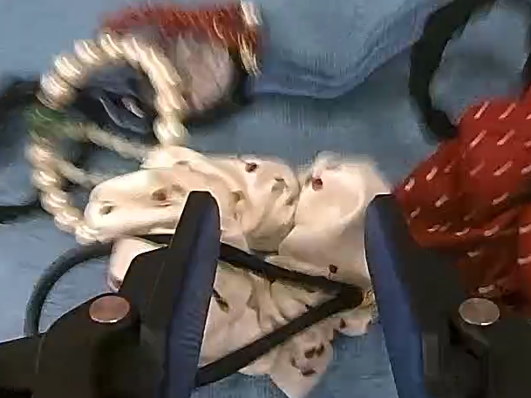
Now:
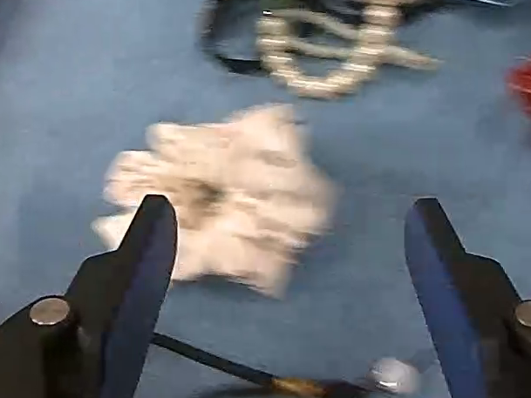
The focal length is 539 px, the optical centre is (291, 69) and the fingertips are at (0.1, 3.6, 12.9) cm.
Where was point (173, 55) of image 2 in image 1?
out of view
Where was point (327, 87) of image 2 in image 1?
[120, 229]
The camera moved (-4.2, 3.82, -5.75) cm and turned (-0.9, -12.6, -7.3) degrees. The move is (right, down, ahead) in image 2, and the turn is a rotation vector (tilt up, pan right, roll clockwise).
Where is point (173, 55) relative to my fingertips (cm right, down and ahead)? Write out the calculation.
In image 1: out of view, so can't triangulate
Depth by eye ≈ 25.9 cm
Right of the camera = (x − centre x) × depth ÷ focal length = (173 − 291) × 25.9 ÷ 539 = -5.7 cm
Down from the camera = (y − centre y) × depth ÷ focal length = (55 − 69) × 25.9 ÷ 539 = -0.7 cm
From the fingertips = (right, down, depth) − fingertips = (-5.7, -0.7, 25.9) − (0.1, 3.6, 12.9) = (-5.8, -4.3, 13.0) cm
Would the fingertips close on that exact spot? no
